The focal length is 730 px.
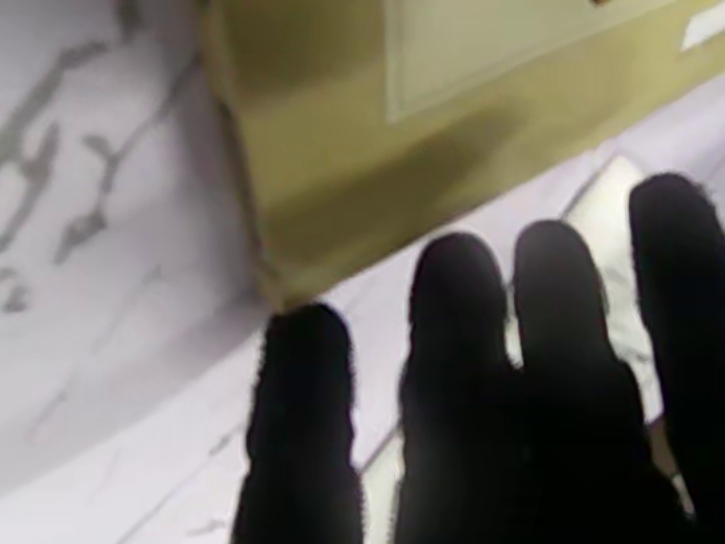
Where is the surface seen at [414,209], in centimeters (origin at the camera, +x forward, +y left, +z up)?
(15.5, -1.2, 1.3)

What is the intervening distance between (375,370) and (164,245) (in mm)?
83

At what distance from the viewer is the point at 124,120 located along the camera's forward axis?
106 millimetres

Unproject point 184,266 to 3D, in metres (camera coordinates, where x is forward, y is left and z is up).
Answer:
(0.130, 0.028, 0.001)

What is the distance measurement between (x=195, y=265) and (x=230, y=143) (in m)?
0.024

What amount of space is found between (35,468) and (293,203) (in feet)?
0.200

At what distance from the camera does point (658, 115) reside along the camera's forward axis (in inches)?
8.40

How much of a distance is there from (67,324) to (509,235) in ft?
0.376

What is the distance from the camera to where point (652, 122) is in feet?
0.700

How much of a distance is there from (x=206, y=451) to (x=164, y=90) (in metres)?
0.087

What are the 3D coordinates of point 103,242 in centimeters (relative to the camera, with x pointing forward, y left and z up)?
(11.6, 3.6, 0.4)

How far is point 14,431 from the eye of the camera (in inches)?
5.03

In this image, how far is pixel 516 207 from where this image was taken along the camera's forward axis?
19.0 cm

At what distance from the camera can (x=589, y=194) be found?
21.6cm

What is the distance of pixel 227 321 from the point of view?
14.4 cm

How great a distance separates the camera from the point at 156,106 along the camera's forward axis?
10.7 centimetres

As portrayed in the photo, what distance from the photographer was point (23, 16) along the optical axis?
0.090 metres

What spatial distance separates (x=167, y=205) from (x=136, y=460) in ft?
0.193
